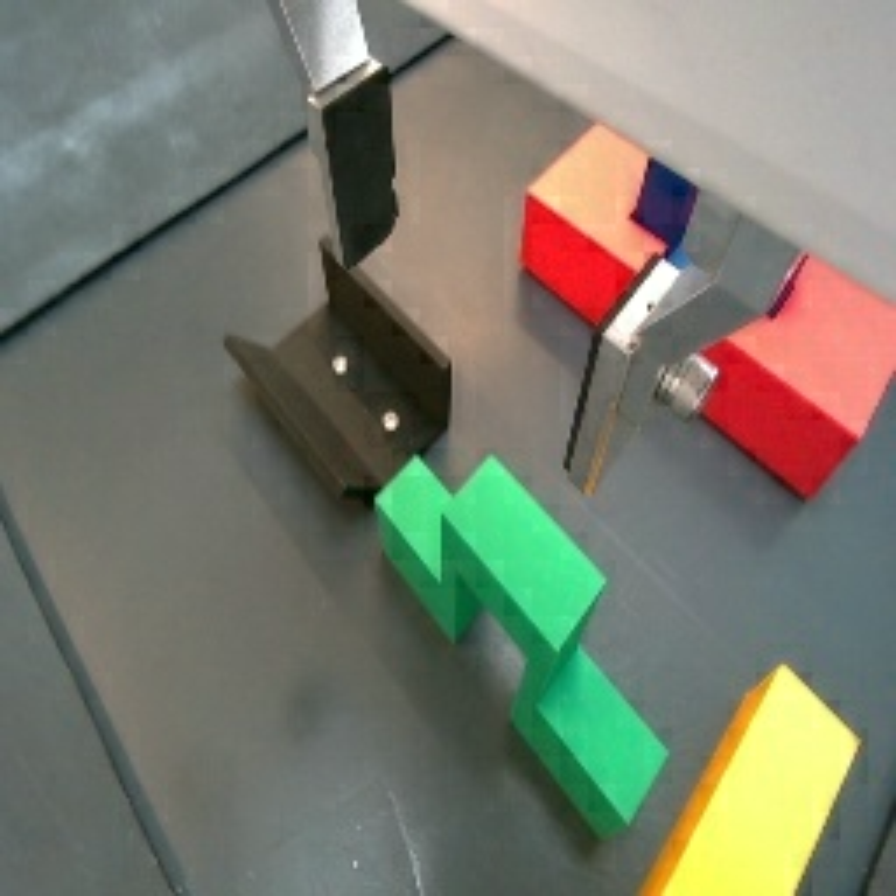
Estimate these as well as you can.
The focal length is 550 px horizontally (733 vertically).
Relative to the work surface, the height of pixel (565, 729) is 1.8 inches.
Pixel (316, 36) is 8.8 inches above the work surface.
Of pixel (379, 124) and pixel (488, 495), pixel (379, 124) is higher.
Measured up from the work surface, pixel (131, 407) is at 0.0 inches.
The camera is 11.6 inches above the work surface.
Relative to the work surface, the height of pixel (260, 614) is 0.0 inches.
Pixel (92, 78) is 2.8 inches above the work surface.
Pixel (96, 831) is 0.8 inches above the work surface.
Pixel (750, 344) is 2.2 inches above the work surface.
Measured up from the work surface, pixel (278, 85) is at 1.2 inches.
